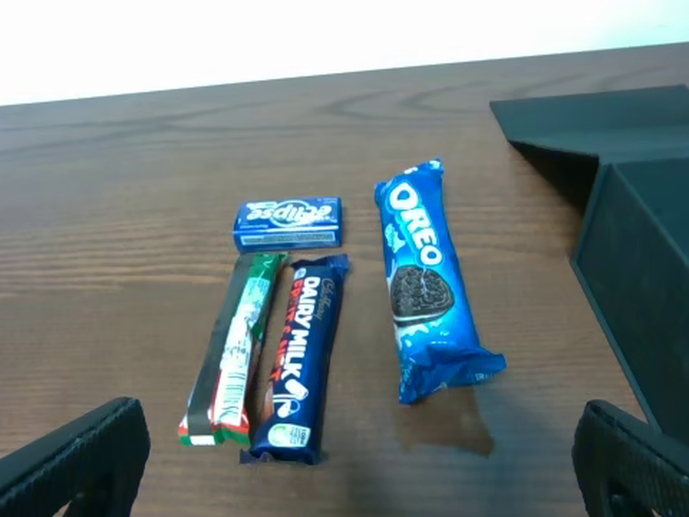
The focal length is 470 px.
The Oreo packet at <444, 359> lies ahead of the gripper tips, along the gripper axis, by 11.4 centimetres.
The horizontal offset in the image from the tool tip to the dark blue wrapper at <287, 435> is 3.3 centimetres to the left.
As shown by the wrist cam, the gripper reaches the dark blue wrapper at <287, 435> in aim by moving down.
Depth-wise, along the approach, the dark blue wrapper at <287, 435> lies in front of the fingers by 9.3 centimetres.
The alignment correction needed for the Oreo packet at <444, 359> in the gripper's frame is 4.3 centimetres to the right and 7.3 centimetres down.
